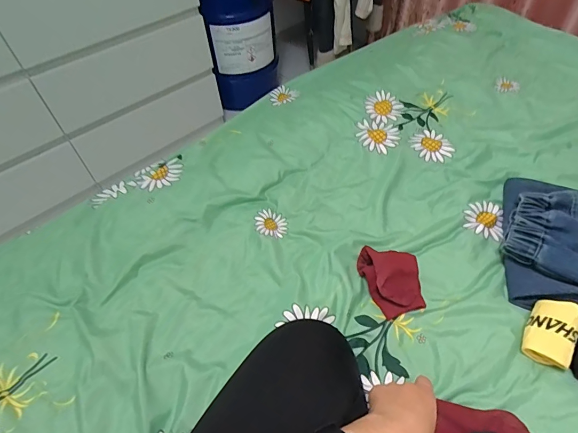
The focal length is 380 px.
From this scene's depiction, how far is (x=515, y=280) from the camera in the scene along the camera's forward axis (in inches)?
22.97

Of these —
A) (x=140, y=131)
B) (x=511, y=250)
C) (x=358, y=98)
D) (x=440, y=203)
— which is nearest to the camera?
(x=511, y=250)

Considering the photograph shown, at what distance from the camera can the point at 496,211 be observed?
667 mm

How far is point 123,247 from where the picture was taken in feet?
2.088

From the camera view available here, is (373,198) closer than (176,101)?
Yes

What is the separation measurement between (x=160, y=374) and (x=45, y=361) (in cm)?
16.4

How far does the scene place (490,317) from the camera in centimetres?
54.8

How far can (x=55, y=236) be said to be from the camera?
0.668m

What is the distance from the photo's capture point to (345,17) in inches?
65.34

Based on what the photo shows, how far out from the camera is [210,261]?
63.1cm

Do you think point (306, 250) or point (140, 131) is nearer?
point (306, 250)

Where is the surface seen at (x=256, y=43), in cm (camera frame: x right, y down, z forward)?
(-13.5, -73.5, 162.7)

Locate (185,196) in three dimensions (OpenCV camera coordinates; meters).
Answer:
(-0.183, -0.036, 0.695)

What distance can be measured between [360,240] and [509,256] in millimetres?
241

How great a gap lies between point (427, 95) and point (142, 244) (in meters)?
0.709

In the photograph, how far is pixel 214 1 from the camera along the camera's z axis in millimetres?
1478

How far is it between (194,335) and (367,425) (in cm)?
28.2

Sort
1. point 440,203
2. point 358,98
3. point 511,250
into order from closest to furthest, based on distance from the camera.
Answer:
1. point 511,250
2. point 440,203
3. point 358,98

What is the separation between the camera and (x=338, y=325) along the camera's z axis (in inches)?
21.96

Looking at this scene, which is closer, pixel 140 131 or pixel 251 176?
pixel 251 176

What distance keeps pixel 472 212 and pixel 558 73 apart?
56.5 cm

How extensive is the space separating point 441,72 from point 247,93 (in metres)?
1.015

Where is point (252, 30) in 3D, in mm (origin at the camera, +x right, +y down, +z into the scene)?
(-147, -770, 1589)
